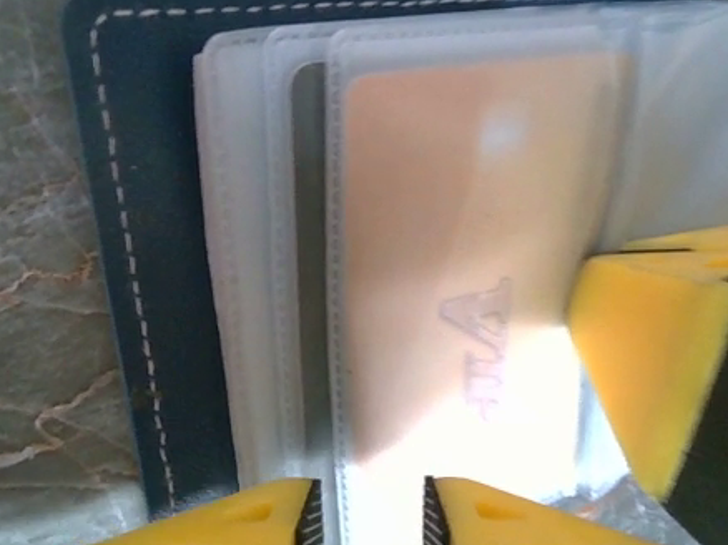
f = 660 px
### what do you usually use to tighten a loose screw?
a screwdriver

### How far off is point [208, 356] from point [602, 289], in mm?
63

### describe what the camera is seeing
A dark blue stitched holder with clear plastic sleeves, one holding an orange-tan card, lies on a veined stone-like surface with yellow gripper parts at the edge.

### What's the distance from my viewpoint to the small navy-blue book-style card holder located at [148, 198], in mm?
80

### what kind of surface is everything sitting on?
It's a grey stone-like surface with brownish veins running through it.

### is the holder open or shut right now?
open, sleeves showing

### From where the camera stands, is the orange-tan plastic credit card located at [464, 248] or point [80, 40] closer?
point [80, 40]

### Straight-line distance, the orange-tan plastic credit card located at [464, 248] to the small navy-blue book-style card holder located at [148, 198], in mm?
45

